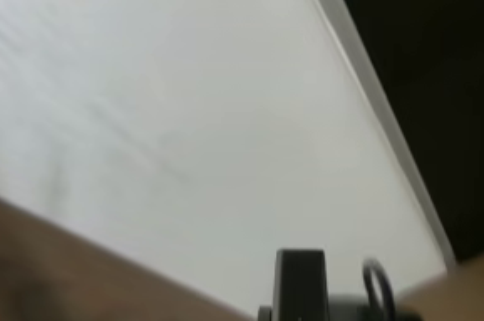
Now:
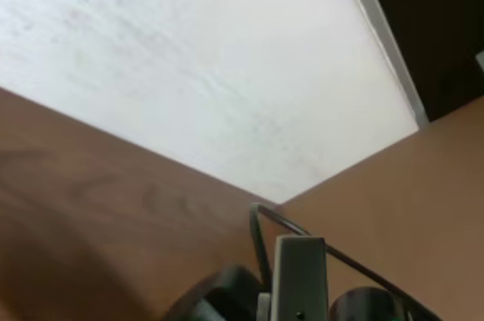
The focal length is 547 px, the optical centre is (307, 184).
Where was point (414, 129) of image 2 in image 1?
[441, 270]
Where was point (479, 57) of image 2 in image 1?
out of view
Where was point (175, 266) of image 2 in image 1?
out of view
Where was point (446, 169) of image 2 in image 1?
[475, 314]
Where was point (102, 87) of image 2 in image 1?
[135, 219]
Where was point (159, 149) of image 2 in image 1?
[184, 280]
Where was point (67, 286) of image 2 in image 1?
out of view
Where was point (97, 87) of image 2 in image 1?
[131, 219]
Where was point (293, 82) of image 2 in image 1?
[322, 221]
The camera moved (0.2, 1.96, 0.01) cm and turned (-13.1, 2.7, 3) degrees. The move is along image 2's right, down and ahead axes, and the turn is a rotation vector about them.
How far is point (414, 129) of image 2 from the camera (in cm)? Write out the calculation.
Match in image 1: (441, 270)
Lens distortion: small
Corrected for the turn = (441, 270) rotated by (13.1, -2.7, -3) degrees = (414, 138)
Shift in y = 138 - 129 = 9 px, too small to triangulate
Depth ≈ 112.9 cm
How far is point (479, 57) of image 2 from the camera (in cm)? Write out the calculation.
Match in image 1: out of view, so can't triangulate
Depth ≈ 107.3 cm
